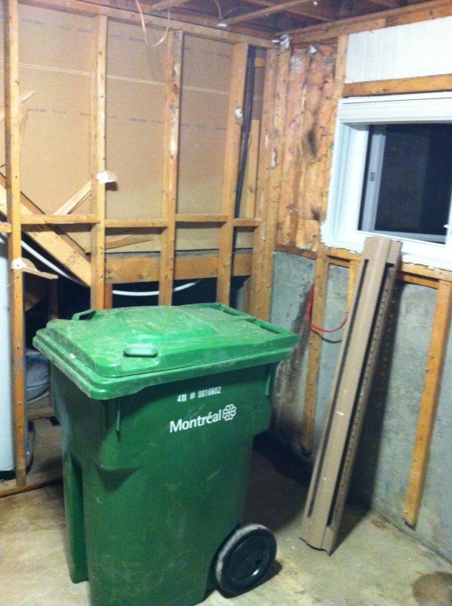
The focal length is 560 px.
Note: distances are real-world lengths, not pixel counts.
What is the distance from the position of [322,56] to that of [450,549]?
106 inches

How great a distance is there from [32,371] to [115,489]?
88.1 inches

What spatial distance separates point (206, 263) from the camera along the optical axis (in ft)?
11.8

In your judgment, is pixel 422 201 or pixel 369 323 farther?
pixel 422 201

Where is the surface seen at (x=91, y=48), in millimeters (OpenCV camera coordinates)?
(-705, -1333, 2916)

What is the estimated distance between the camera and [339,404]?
279 centimetres

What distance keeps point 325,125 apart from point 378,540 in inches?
89.4

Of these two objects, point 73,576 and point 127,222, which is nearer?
point 73,576

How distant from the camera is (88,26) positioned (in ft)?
9.48

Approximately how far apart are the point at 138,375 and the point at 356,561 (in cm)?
159

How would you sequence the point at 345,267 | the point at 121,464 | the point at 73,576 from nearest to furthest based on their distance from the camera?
the point at 121,464, the point at 73,576, the point at 345,267

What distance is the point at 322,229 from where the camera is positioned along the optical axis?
326cm

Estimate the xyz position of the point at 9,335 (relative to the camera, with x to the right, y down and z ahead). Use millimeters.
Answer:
(-1164, 177, 2994)

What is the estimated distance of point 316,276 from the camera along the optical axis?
3.31m

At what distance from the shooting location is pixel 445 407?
2688 mm

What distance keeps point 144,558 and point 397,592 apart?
119 cm

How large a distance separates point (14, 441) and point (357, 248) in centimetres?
218

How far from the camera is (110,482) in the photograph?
2.05 m

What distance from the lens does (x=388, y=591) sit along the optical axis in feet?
8.23

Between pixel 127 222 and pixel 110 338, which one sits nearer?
pixel 110 338

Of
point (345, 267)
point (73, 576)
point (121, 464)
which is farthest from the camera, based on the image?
point (345, 267)

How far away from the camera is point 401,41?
8.89 ft

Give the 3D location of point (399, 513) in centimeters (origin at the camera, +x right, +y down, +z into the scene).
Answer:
(92, 112, 296)
